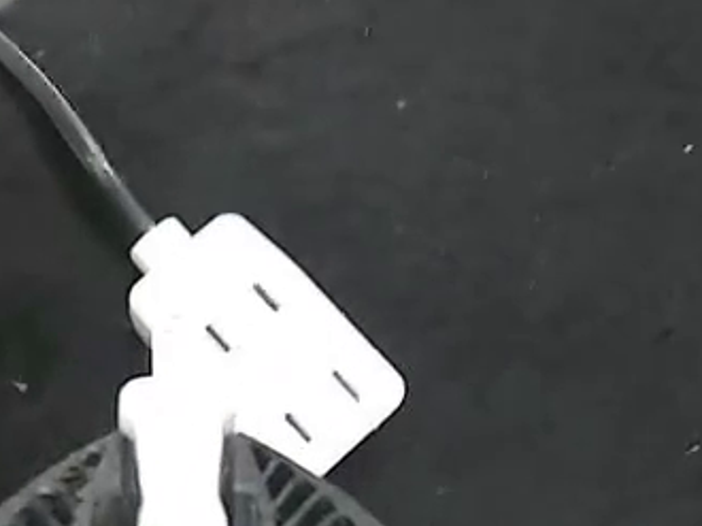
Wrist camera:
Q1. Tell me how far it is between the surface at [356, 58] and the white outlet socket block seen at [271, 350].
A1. 75 mm.

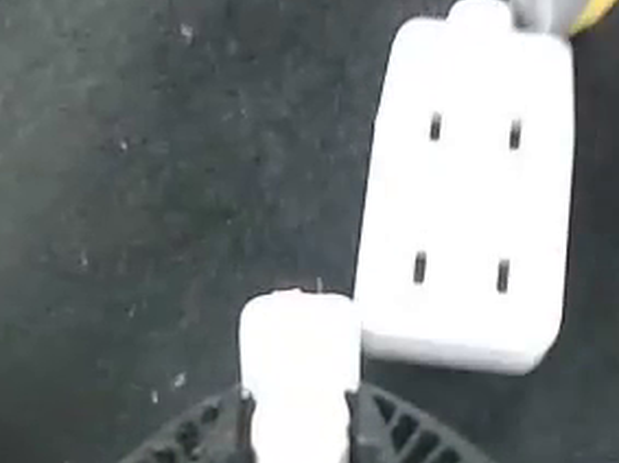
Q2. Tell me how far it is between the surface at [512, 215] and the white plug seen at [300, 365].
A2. 41 mm.

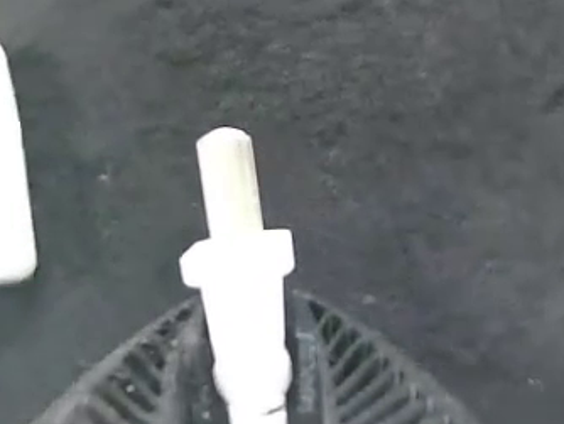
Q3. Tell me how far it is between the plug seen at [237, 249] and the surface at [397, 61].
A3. 64 mm.

